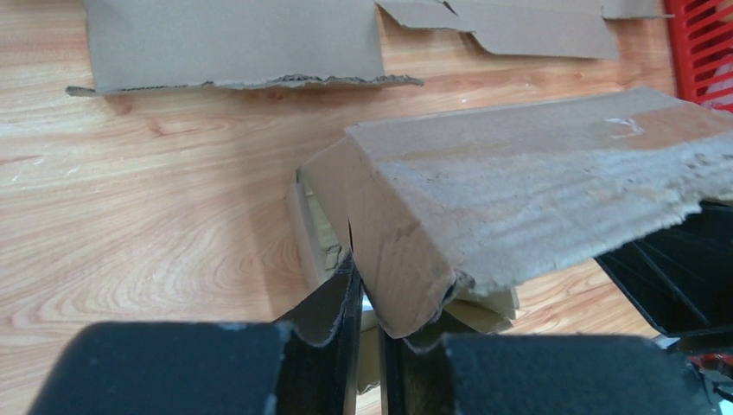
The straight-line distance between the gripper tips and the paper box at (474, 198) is 0.076 meters.
